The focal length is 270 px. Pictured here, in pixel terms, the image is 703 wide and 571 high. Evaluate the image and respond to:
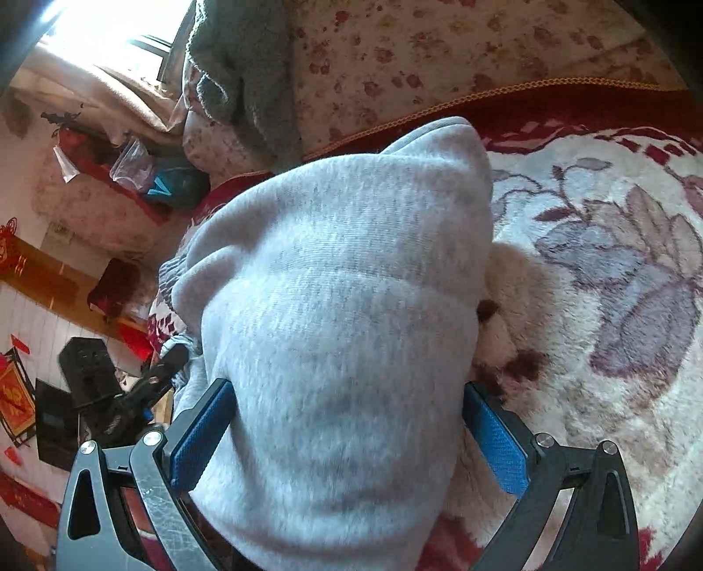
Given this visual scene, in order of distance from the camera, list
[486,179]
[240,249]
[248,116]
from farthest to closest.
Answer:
[248,116], [240,249], [486,179]

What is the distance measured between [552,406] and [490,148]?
0.792ft

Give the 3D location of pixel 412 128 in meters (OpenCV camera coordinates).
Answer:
(0.091, -0.236, 0.308)

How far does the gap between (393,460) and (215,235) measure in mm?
145

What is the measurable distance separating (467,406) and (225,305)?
0.12 meters

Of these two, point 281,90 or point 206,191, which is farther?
point 206,191

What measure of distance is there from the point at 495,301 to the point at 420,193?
3.61 inches

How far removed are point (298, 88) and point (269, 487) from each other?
53.1 centimetres

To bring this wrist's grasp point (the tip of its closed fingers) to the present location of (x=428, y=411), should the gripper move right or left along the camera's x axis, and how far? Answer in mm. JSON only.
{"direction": "right", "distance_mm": 28}

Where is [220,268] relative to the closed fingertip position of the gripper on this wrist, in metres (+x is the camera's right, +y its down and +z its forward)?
(-0.070, -0.054, 0.005)

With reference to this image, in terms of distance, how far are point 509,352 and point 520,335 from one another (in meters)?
0.01

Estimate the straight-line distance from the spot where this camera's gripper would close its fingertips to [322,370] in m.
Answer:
0.05

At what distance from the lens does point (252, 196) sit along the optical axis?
123 mm

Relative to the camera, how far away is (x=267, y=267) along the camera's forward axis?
111mm

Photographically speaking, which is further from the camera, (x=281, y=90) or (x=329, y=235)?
(x=281, y=90)

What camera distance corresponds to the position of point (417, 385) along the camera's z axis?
0.281 feet

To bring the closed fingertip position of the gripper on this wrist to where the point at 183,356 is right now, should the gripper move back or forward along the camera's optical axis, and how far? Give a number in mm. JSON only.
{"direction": "forward", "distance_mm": 53}

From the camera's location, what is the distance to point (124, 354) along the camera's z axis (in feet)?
4.55

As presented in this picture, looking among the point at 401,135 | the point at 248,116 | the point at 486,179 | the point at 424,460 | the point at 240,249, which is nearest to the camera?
the point at 424,460

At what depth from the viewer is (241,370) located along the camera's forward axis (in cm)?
9.7

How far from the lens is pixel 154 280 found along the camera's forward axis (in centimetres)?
123.2

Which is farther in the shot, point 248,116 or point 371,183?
point 248,116

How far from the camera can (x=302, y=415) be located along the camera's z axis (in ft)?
0.28

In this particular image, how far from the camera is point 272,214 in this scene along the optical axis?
11.8 cm

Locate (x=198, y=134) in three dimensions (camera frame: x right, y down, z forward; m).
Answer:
(-0.455, -0.508, 0.619)

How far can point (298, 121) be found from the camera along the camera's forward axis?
0.41 m

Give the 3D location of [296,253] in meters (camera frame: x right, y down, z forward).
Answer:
(-0.020, -0.018, 0.103)
